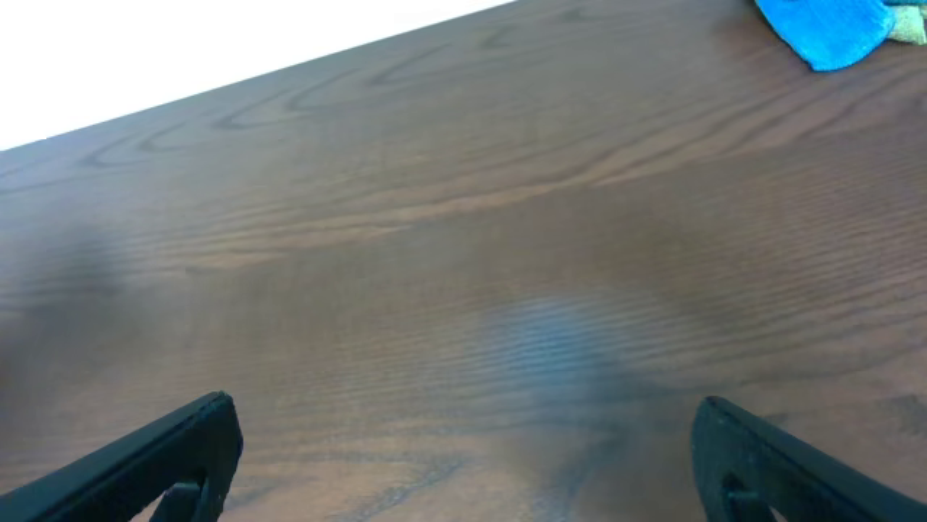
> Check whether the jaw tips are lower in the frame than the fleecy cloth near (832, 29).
Yes.
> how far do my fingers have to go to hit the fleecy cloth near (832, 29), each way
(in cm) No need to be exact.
The move is 28 cm right, 8 cm up and 33 cm forward.
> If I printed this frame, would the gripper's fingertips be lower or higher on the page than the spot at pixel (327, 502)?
The gripper's fingertips are higher in the frame.
